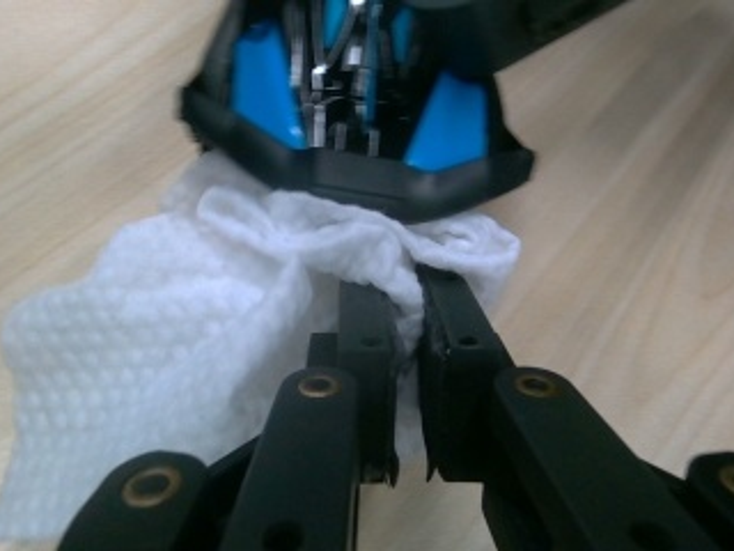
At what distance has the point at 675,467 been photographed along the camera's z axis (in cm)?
12.1

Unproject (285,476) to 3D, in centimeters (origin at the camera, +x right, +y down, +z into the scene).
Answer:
(-0.9, 2.1, 5.2)

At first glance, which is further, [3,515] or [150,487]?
[3,515]

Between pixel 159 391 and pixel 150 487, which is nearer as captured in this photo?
pixel 150 487

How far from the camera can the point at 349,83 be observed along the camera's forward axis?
10.1 cm

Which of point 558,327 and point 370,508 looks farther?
point 558,327

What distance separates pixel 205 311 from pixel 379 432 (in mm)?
40

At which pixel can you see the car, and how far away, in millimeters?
(358, 104), 98 millimeters

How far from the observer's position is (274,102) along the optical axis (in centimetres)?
9.7

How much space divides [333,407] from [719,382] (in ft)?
0.391

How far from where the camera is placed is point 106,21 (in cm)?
12.6

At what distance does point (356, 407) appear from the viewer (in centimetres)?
6.3

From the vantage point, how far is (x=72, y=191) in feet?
0.360

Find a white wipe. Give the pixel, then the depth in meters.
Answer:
(209, 311), 0.090 meters

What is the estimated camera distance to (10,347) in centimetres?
8.7

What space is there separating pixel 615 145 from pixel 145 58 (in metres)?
0.135

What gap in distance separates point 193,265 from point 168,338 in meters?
0.014

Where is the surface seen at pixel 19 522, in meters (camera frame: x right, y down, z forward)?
(-0.059, 0.042, 0.082)

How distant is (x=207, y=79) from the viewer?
0.306 feet
